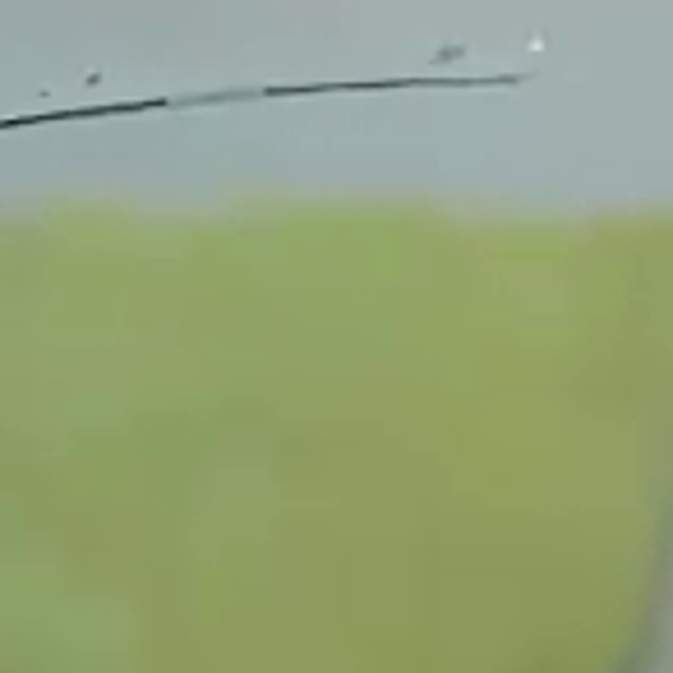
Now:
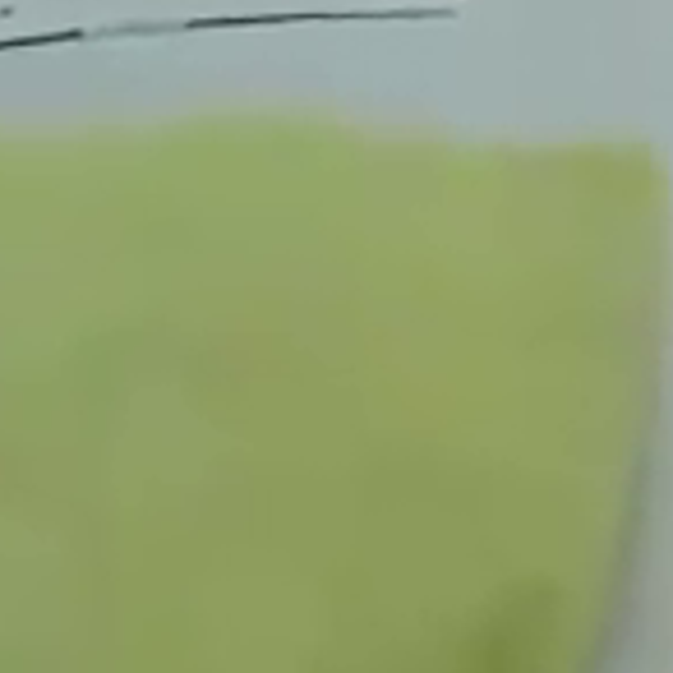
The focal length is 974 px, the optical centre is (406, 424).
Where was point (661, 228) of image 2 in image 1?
out of view
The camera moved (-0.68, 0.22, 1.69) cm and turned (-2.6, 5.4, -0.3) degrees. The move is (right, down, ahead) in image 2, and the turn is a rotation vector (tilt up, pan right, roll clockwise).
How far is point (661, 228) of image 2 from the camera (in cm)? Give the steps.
Same point in image 1: out of view, so can't triangulate
Depth by eye ≈ 23.3 cm
